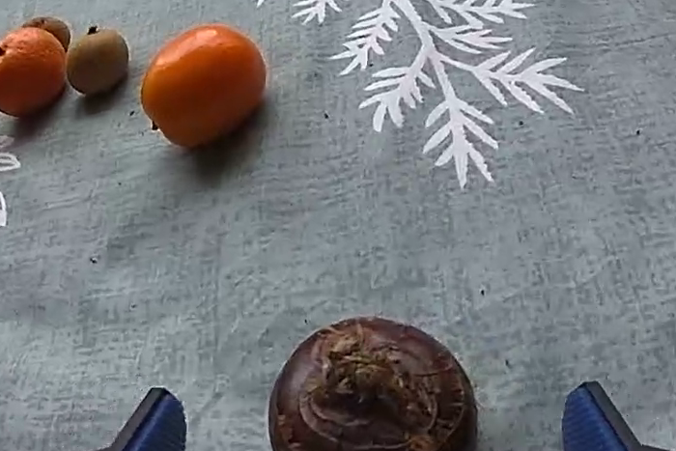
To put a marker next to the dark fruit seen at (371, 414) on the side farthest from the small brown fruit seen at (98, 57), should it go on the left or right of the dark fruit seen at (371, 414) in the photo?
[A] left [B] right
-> [B]
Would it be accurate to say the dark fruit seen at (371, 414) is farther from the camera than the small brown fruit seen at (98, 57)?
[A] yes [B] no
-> [B]
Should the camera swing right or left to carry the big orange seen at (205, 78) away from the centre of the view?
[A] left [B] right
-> [B]
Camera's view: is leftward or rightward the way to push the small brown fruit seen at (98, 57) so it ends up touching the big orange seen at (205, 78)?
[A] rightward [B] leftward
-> [A]
